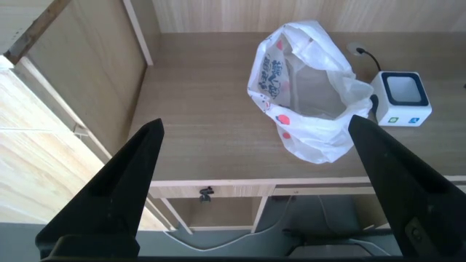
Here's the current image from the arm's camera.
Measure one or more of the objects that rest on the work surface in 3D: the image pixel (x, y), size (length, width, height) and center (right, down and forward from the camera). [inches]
1. white plastic bag: [299, 78]; [10.6, 9.6, 5.6]; [6.3, -3.6, 20.3] in

